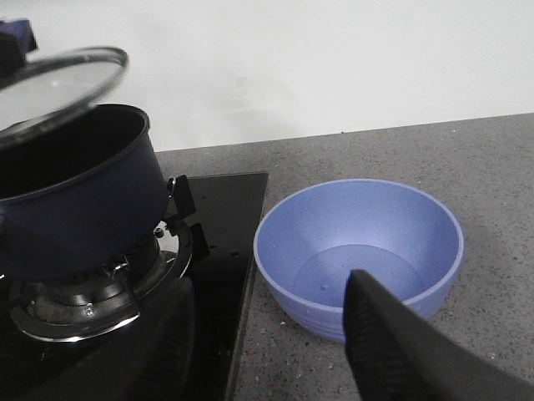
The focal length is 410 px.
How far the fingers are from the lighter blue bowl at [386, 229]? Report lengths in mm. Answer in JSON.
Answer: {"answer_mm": 268}
